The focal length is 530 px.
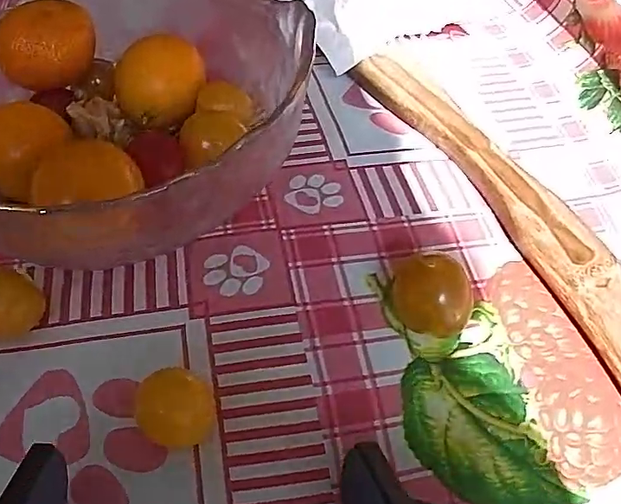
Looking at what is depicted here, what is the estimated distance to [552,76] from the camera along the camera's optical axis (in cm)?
22.4

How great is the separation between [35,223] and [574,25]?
9.82 inches

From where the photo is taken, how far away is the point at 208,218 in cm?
14.0

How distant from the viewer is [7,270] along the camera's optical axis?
131mm

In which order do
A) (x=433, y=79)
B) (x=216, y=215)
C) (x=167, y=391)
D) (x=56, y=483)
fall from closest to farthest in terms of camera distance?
(x=56, y=483) < (x=167, y=391) < (x=216, y=215) < (x=433, y=79)

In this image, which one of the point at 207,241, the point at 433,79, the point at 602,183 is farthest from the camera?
the point at 433,79

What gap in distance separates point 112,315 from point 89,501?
0.054m

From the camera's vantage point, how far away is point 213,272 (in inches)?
6.08

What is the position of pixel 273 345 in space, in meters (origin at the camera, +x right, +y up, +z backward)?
(-0.010, -0.025, -0.142)

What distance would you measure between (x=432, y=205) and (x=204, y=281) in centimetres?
8.1

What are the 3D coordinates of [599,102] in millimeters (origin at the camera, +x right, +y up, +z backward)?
(132, 69, -207)

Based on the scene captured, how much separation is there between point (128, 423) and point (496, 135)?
0.172 metres

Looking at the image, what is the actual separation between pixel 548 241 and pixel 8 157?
169 millimetres

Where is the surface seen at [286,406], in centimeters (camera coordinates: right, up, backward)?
(-0.5, -3.9, -13.1)

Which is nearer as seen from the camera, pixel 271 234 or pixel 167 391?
pixel 167 391

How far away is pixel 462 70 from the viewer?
230 mm

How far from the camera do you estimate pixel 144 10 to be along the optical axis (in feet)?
0.592

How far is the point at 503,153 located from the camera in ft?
0.608

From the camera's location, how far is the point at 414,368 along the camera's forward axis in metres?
0.141

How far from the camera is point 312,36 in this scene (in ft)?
0.465

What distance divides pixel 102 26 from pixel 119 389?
0.135m

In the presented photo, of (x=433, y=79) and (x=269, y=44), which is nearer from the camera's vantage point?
(x=269, y=44)

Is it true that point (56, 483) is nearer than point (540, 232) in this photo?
Yes
